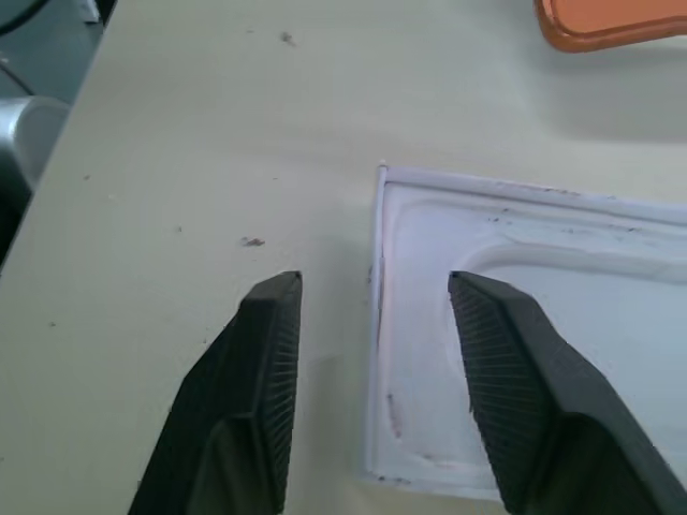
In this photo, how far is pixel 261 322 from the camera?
0.240 feet

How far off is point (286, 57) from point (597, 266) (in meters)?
0.151

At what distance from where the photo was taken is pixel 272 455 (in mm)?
66

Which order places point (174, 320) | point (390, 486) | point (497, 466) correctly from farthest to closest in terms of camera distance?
1. point (174, 320)
2. point (390, 486)
3. point (497, 466)

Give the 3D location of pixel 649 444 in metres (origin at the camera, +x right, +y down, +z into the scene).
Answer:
(0.042, 0.026, 0.057)

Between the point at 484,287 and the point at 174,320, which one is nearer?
the point at 484,287

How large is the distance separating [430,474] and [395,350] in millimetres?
32

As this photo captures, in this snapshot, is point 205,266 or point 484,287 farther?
point 205,266

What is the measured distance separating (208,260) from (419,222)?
6.9cm

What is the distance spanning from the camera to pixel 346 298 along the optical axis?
0.126 meters

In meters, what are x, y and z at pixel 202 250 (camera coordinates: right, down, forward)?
(-0.044, -0.002, 0.137)

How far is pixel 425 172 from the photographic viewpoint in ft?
0.483

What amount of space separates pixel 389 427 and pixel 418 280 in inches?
1.74

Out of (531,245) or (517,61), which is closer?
(531,245)

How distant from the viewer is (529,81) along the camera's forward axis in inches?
7.53

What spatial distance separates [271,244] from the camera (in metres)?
0.139

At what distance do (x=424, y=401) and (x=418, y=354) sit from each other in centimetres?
1.3

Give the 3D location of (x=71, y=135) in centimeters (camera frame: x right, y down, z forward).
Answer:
(-10.0, -4.6, 15.8)

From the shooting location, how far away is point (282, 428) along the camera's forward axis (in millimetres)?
72

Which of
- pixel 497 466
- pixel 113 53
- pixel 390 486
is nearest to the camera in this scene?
pixel 497 466

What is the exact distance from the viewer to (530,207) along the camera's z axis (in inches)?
5.71

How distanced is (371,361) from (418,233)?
0.153ft

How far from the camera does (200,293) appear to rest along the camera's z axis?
0.129 m
